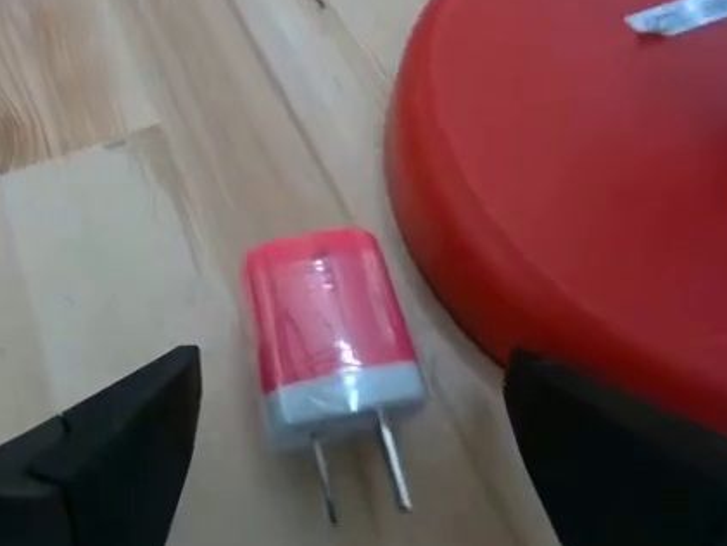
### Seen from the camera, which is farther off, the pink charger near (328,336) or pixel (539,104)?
pixel (539,104)

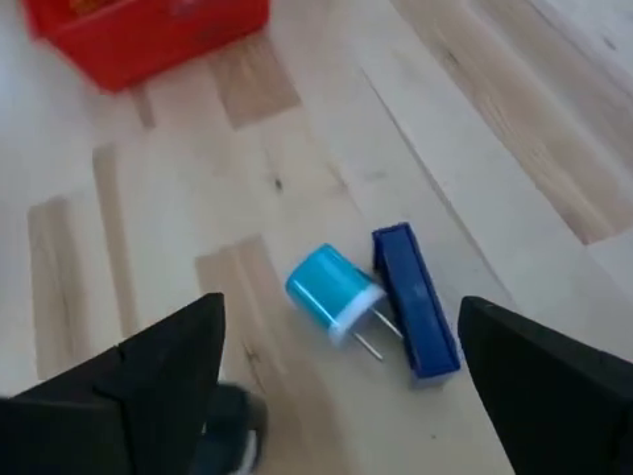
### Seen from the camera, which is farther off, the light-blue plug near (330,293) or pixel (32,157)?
pixel (32,157)

